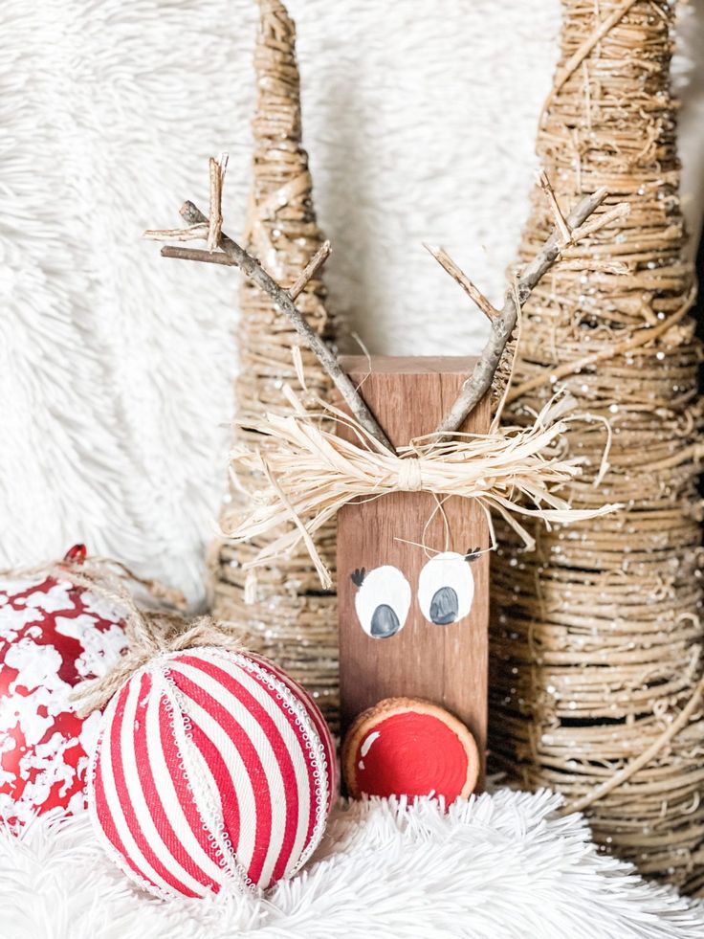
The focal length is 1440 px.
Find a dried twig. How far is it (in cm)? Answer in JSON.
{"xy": [518, 300], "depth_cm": 52.9}
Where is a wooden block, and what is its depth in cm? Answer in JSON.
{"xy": [409, 566], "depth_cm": 57.0}
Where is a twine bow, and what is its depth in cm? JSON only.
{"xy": [374, 472], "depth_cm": 54.7}
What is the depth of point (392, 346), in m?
0.719
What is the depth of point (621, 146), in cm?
60.4
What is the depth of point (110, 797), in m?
0.511
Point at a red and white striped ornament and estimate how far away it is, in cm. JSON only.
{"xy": [211, 773], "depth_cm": 50.1}
